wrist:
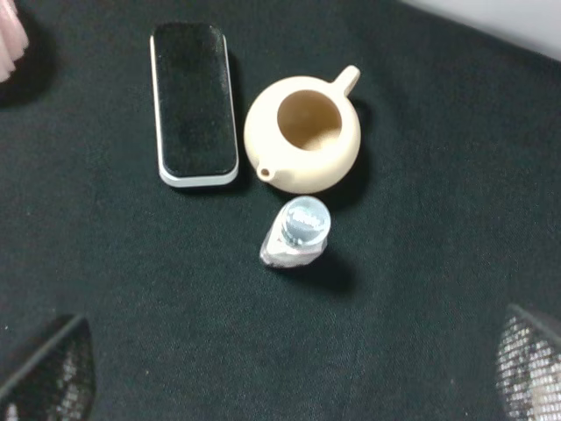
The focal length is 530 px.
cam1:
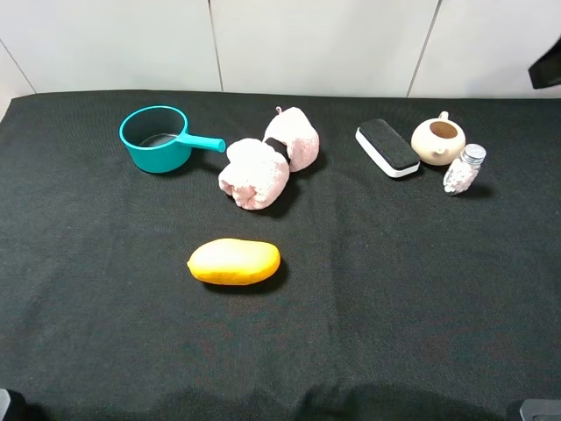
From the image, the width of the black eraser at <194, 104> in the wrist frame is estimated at 0.059 meters.
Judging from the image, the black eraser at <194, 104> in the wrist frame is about 0.132 meters long.
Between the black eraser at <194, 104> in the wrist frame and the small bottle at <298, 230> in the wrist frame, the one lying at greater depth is the black eraser.
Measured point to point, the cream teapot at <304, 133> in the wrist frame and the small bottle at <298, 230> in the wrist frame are 0.098 meters apart.
